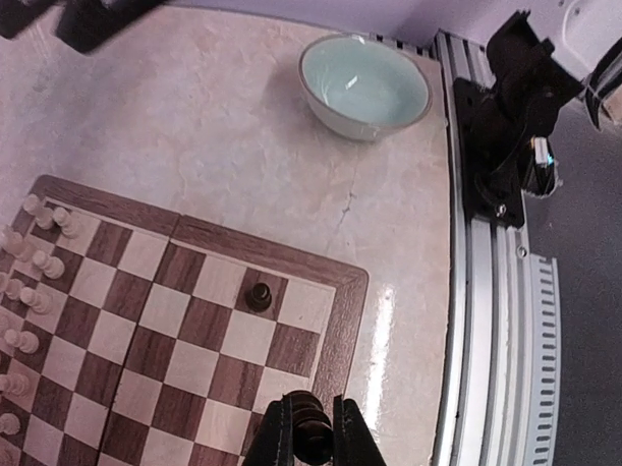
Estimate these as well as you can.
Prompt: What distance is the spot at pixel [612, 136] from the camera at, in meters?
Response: Approx. 0.441 meters

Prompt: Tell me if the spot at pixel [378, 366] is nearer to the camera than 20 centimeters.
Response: Nope

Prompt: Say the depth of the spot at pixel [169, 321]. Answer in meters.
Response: Approx. 0.218 meters

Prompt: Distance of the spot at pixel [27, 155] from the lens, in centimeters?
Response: Approx. 27.5 centimeters

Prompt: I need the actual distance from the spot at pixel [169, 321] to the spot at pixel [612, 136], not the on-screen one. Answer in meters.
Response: Approx. 0.676 meters

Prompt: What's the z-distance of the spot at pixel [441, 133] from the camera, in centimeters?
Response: Approx. 36.1 centimeters

